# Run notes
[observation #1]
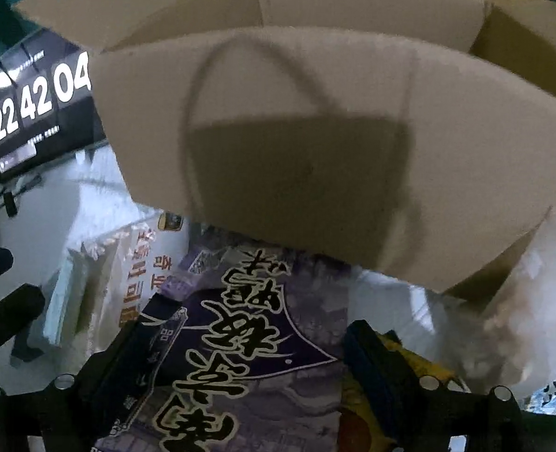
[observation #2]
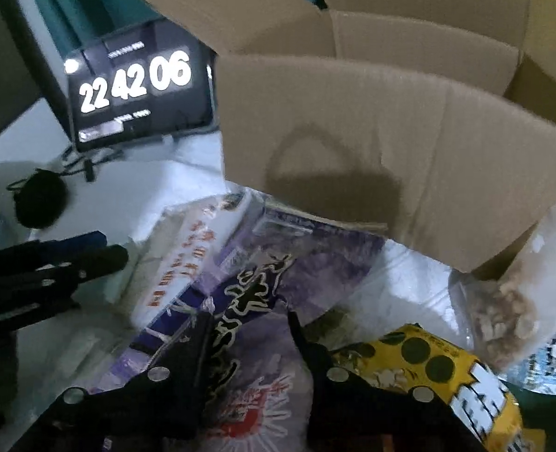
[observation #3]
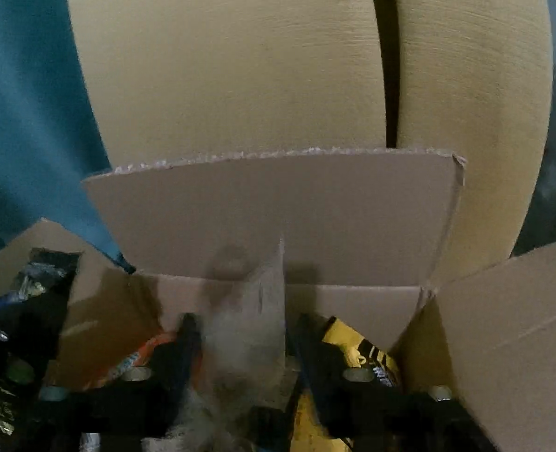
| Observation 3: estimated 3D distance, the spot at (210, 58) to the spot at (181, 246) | 143 mm. |
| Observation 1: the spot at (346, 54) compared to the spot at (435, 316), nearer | The spot at (346, 54). |
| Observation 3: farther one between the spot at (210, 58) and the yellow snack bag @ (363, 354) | The yellow snack bag @ (363, 354). |
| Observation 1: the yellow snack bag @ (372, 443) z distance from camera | 74 mm. |
